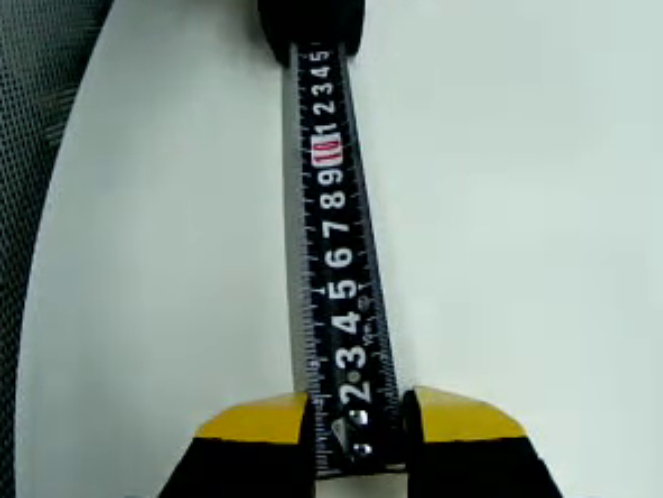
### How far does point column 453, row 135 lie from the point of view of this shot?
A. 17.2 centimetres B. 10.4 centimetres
A. 17.2 centimetres

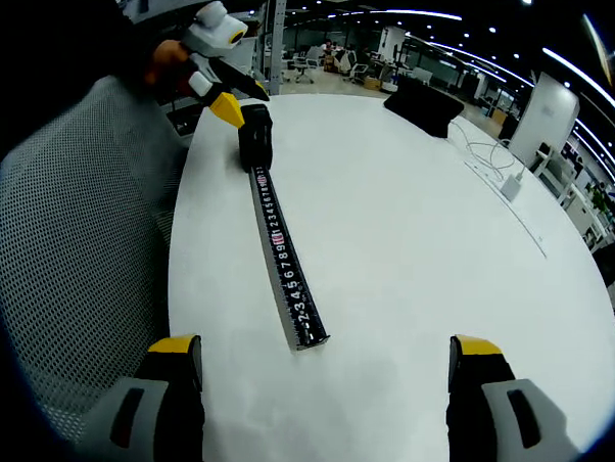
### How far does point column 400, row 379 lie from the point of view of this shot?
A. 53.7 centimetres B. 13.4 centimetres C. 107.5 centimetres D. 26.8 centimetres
B. 13.4 centimetres

